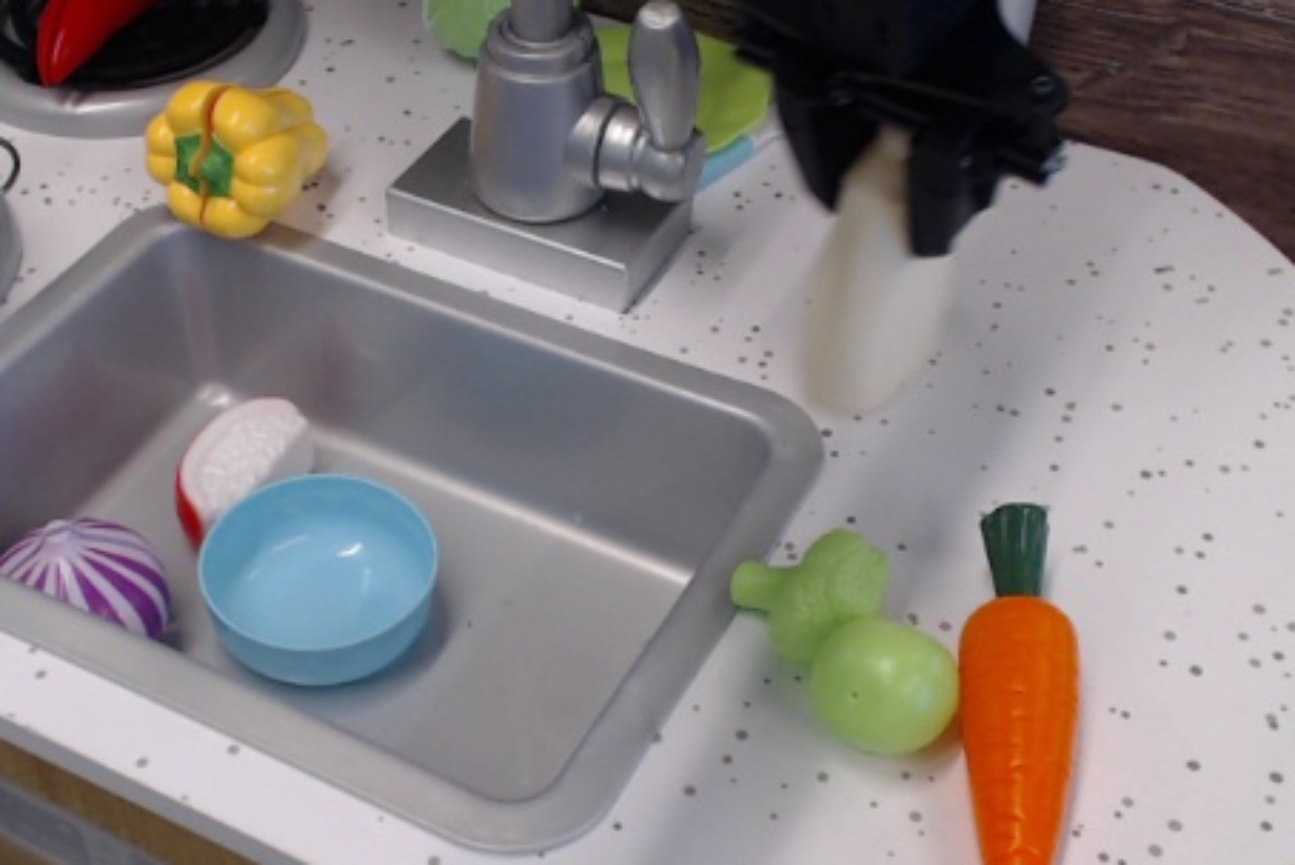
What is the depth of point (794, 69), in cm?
46.4
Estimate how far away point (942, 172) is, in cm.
44.7
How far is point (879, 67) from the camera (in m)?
0.438
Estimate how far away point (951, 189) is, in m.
0.451
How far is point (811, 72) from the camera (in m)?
0.467
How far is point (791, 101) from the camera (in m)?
0.470
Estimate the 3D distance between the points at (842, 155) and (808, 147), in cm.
2.0
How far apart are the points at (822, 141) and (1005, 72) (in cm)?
6.7
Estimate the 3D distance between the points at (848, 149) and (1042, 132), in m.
0.078
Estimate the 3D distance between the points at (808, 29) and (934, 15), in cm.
3.5
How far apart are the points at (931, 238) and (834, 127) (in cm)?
4.2
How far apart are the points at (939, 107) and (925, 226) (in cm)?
3.5
